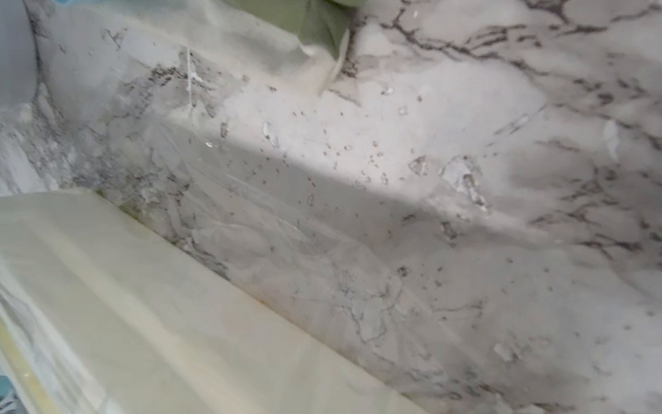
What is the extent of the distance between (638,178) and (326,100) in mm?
100

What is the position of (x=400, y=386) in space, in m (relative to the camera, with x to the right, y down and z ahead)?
(0.027, 0.064, 0.154)

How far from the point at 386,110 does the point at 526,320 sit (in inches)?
2.94

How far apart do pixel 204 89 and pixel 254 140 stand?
0.134 ft

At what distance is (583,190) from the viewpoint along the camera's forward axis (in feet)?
0.337

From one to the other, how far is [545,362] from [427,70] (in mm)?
88

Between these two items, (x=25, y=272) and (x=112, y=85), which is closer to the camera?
(x=25, y=272)

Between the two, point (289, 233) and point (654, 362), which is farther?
point (289, 233)

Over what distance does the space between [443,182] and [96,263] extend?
0.585ft

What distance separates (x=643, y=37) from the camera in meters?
0.090

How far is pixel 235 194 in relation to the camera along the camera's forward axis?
0.659 feet

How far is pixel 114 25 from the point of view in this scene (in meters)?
0.248

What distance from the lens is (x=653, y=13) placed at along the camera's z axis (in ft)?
0.289

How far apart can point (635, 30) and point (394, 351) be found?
0.117m

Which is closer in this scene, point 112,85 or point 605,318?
point 605,318

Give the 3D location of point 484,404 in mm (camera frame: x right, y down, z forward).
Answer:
(51, 61, 132)

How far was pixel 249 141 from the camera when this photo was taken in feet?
0.613

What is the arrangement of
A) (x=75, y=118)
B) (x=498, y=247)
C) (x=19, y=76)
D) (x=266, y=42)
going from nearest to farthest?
(x=498, y=247), (x=266, y=42), (x=75, y=118), (x=19, y=76)

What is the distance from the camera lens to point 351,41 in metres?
0.141

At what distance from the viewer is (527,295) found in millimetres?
117

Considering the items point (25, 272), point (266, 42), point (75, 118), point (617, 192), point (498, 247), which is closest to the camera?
point (617, 192)

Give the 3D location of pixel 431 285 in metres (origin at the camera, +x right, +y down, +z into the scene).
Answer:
(0.034, 0.025, 0.138)

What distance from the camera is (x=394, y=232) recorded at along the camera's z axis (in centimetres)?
14.3
